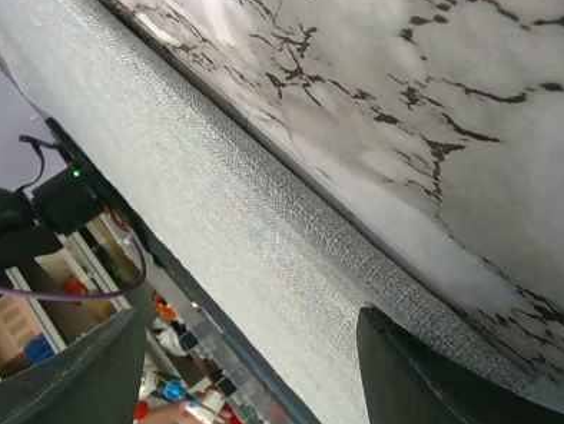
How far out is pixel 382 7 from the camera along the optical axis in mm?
74

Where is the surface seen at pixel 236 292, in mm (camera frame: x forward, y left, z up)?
(300, 24, -44)

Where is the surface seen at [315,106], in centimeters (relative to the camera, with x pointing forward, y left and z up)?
(10.5, -0.6, 1.9)

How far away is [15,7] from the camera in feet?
1.003

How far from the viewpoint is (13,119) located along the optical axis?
2.719 ft

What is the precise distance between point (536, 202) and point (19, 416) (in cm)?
7.7

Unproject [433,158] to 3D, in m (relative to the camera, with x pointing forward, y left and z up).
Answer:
(0.085, -0.023, 0.008)

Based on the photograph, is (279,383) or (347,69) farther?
(279,383)

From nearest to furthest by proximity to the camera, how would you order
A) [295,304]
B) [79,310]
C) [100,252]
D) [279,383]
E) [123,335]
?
[123,335]
[295,304]
[279,383]
[79,310]
[100,252]

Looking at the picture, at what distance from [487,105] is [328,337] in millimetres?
136

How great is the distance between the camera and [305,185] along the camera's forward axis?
5.30 inches

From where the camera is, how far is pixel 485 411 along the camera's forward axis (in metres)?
0.078

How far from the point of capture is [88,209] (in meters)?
0.605

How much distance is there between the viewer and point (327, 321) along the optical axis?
0.182m

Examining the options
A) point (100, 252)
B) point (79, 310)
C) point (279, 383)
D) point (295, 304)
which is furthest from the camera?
point (100, 252)

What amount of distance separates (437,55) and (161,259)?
54.1cm

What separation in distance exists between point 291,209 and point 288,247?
2.3cm

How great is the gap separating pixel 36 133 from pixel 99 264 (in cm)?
192.6

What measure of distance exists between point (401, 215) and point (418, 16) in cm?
4.3

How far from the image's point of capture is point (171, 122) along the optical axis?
0.182 metres

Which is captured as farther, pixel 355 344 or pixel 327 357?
pixel 327 357

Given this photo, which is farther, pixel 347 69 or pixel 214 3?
pixel 214 3

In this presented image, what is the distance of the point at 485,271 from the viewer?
3.62 inches
